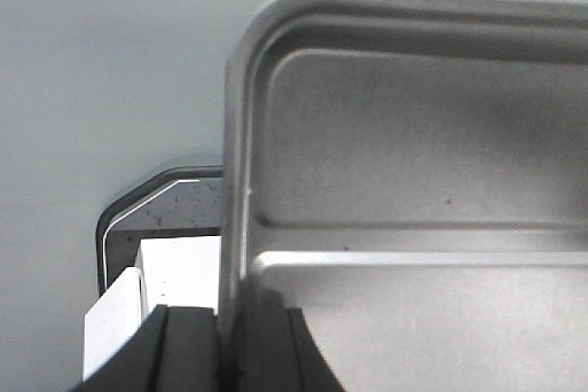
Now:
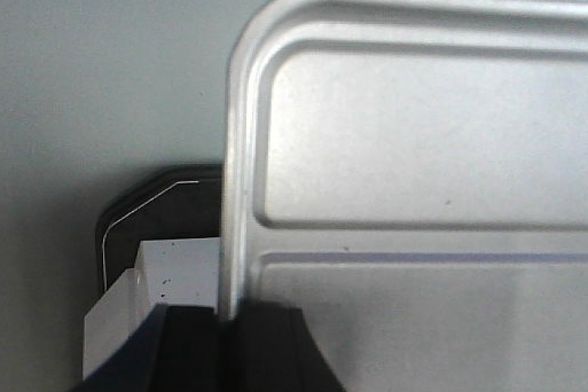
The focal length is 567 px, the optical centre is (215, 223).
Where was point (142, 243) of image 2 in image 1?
[143, 242]
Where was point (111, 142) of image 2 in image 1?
[110, 140]
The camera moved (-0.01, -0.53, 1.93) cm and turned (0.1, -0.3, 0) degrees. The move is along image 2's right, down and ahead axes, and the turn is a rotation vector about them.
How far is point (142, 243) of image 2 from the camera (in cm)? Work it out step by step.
Same point in image 1: (143, 242)
Lens distortion: small
With the camera's turn undone = (143, 242) rotated by (-0.1, 0.3, 0) degrees = (146, 243)
Parallax in x = 146 - 142 = 4 px, too small to triangulate
Depth by eye ~ 91.7 cm
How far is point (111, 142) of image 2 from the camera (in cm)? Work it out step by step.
Same point in image 1: (110, 140)
Lens distortion: small
With the camera's turn undone = (110, 140) rotated by (-0.1, 0.3, 0) degrees = (113, 141)
Parallax in x = 113 - 111 = 2 px, too small to triangulate
Depth by eye ~ 91.1 cm
